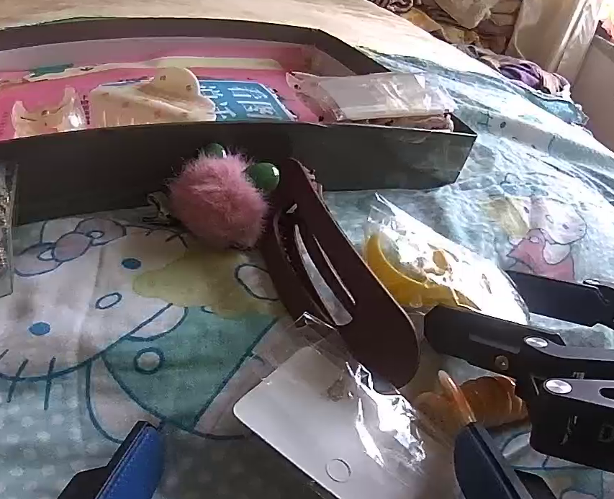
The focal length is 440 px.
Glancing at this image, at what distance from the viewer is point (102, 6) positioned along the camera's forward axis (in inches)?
19.59

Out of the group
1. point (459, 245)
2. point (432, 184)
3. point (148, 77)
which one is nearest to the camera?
point (459, 245)

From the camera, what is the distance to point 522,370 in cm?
11.8

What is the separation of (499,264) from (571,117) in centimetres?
55.9

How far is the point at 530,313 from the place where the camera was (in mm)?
187

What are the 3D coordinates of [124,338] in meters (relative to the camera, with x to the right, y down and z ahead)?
(-0.055, 0.026, 0.124)

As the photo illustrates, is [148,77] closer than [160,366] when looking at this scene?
No

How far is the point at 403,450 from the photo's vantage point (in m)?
0.110

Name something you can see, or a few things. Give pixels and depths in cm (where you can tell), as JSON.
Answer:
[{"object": "yellow bangles", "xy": [408, 270]}, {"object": "dark open box", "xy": [170, 165], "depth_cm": 17.4}, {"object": "white earring card", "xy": [343, 464], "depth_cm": 10.1}]

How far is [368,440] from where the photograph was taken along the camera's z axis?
4.30 inches

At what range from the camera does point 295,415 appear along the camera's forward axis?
109mm

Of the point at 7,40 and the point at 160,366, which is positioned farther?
the point at 7,40

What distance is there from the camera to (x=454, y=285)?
0.534 feet

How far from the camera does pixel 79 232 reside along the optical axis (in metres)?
0.155

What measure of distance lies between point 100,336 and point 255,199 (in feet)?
0.237

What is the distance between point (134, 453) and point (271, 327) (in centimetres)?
6.4

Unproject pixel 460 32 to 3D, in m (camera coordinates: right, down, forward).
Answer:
(0.622, -0.919, 1.610)

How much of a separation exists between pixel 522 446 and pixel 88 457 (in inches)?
5.44
